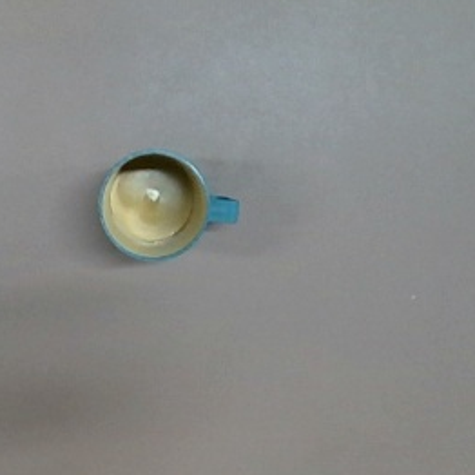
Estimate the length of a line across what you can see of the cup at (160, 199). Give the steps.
Real size ≈ 9.2 cm
Edge pixels: (134, 154), (188, 246)
Apparent size = √((188 − 134)² + (246 − 154)²) = 107 px
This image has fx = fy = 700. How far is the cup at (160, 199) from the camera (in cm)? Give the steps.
Distance from the camera = focal length × real size ÷ apparent size = 700 × 9.2 ÷ 107 = 60.2 cm
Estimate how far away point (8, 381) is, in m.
0.642
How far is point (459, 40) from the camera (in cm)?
57.1
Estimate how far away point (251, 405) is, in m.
0.645
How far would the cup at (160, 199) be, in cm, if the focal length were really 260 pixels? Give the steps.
Distance from the camera = focal length × real size ÷ apparent size = 260 × 9.2 ÷ 107 = 22.4 cm
